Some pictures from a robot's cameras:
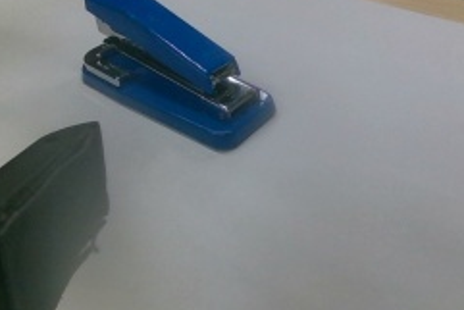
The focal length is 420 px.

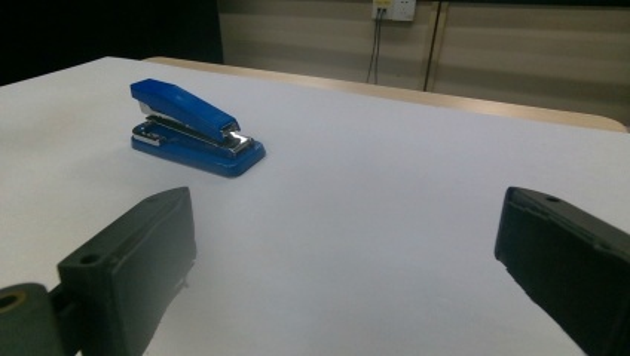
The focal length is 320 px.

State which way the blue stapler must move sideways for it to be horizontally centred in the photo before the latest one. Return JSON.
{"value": "right"}
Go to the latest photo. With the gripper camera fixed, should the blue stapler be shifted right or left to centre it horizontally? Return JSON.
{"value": "right"}
